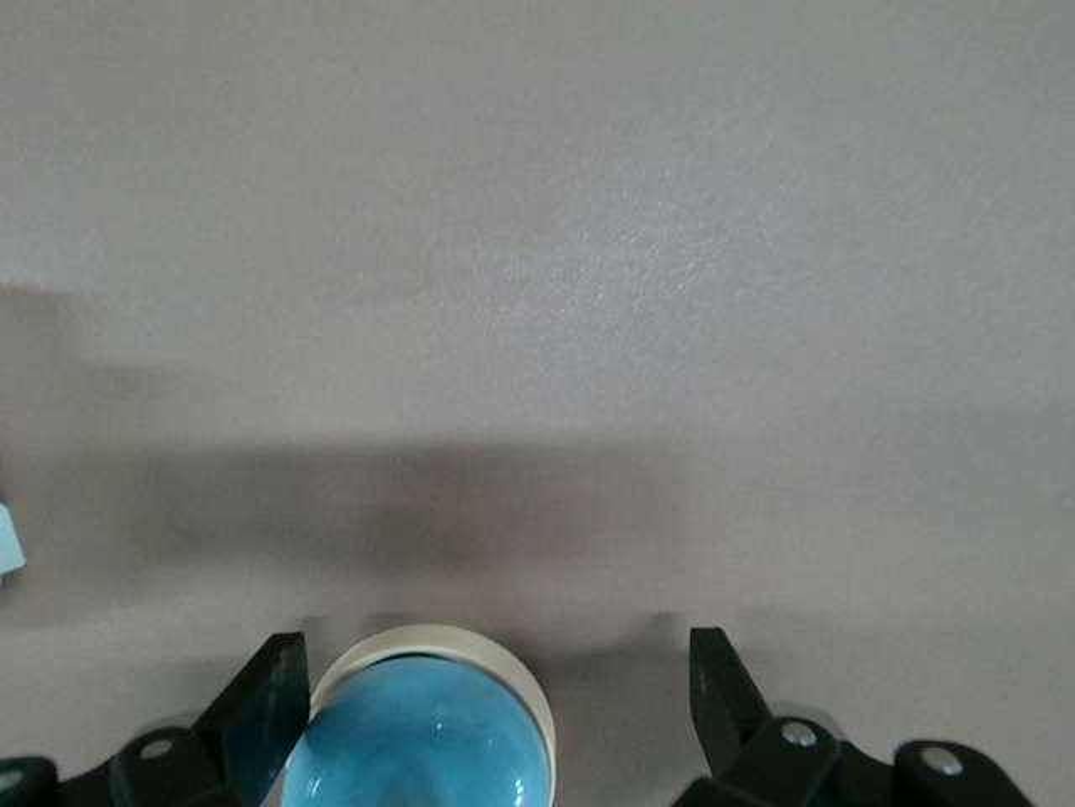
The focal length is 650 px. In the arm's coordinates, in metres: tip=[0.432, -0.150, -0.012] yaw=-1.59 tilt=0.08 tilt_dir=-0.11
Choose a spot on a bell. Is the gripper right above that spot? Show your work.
Bell: at (429, 740)
Where the gripper would land: (498, 642)
Offset right in the picture ≈ -0.013 m
Offset up in the picture ≈ -0.007 m
Picture right, in the arm's axes = (cos(yaw), sin(yaw)) = (cos(-1.59), sin(-1.59)) = (-0.019, -1.000)
Picture up, in the arm's axes = (-sin(yaw), cos(yaw)) = (1.000, -0.019)
Move = offset right × picture right + offset up × picture up = -0.013 × (-0.019, -1.000) + (-0.007) × (1.000, -0.019) = (-0.007, 0.013) m
Goal = tip + move = (0.432, -0.150) + (-0.007, 0.013) = (0.425, -0.137) m
Length of the move = √((-0.007)² + 0.013²) = 0.015 m
Lined up (within 0.02 m)? 0.015 < 0.02, so yes
